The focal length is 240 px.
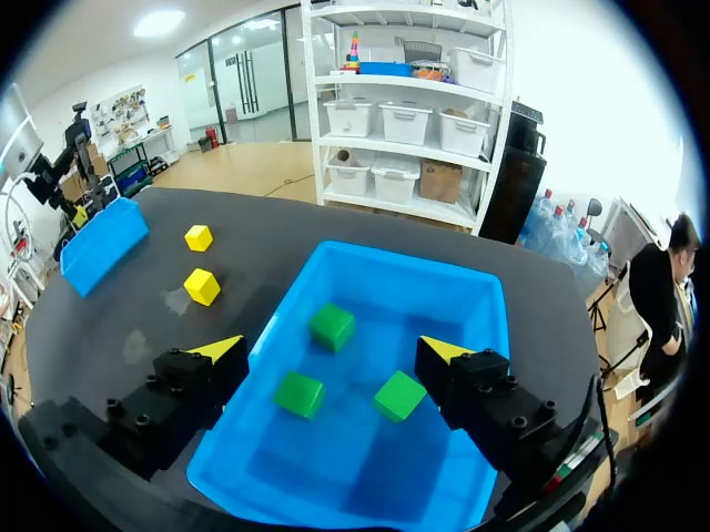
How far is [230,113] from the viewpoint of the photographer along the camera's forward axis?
2.92 meters

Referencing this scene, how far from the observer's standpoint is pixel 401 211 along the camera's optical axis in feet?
4.79

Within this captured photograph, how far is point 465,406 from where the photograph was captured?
0.197 feet

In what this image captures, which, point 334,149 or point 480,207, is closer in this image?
point 480,207

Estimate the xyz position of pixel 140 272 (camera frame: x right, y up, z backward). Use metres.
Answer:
(-0.346, -0.023, -0.295)

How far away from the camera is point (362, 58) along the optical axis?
1042 mm

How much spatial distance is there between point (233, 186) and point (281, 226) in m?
2.07

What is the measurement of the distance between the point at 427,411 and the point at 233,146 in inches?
158.48

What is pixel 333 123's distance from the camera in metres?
1.25

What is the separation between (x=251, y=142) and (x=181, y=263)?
3.65 m

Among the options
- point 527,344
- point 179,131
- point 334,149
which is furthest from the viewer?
point 179,131

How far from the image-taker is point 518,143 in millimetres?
959

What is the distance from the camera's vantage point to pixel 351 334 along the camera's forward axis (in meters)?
0.21

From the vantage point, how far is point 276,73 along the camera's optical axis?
7.807 ft

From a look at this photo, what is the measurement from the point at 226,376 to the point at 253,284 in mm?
209

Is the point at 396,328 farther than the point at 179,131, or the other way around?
the point at 179,131

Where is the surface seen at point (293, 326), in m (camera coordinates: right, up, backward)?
(-0.037, -0.053, -0.178)

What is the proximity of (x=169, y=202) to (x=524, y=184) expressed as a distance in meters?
1.68

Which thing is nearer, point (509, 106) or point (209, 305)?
point (209, 305)

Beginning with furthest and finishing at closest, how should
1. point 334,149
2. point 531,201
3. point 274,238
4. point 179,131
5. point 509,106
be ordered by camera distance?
point 179,131 > point 334,149 > point 531,201 > point 509,106 > point 274,238

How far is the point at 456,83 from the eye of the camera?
0.87m

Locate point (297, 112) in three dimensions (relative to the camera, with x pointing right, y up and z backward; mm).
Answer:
(-591, 2017, -2741)

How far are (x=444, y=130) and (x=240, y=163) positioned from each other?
2.41m
